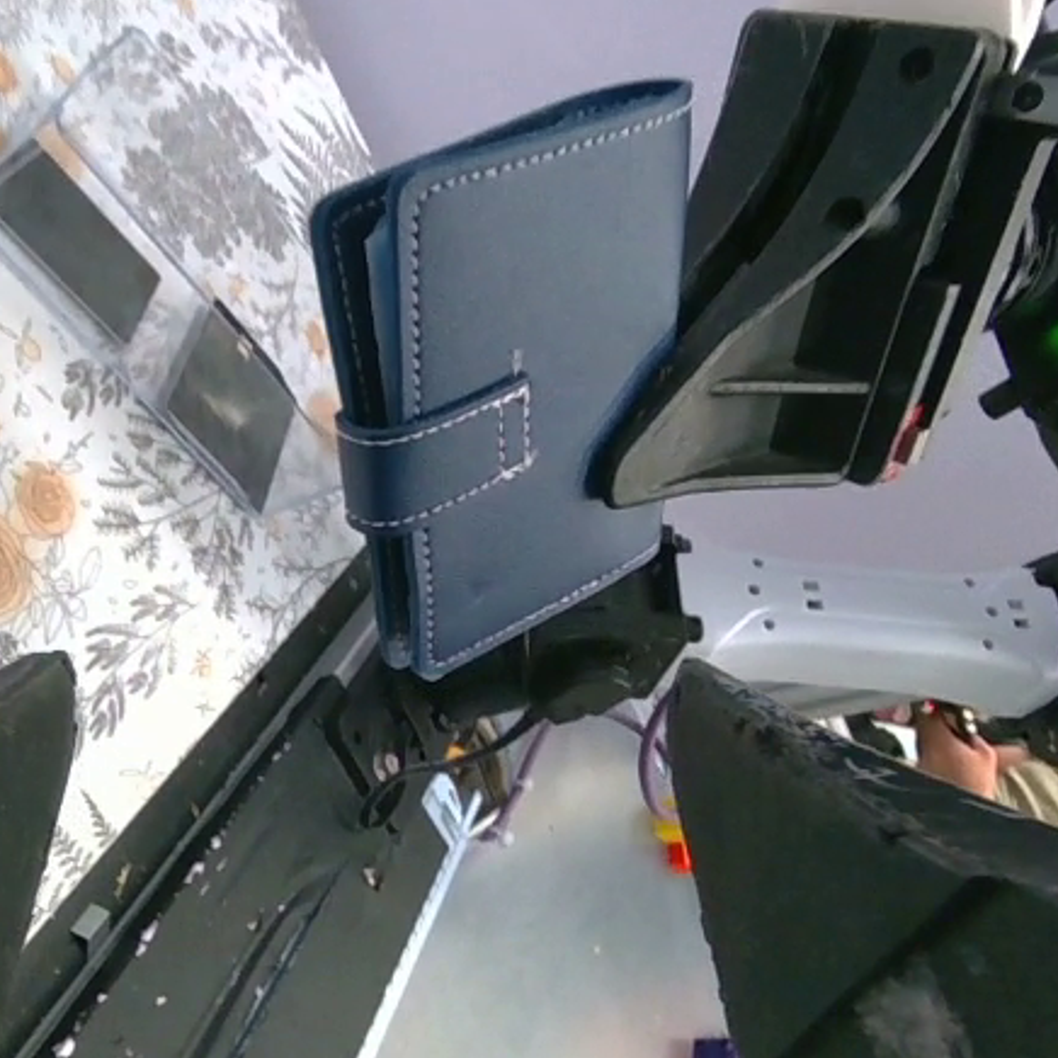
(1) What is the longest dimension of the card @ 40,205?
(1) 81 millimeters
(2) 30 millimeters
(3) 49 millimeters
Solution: (1)
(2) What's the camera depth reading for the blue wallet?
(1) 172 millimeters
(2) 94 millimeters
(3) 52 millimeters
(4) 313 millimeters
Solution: (1)
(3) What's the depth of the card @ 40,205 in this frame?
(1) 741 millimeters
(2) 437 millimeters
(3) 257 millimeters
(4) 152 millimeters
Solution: (2)
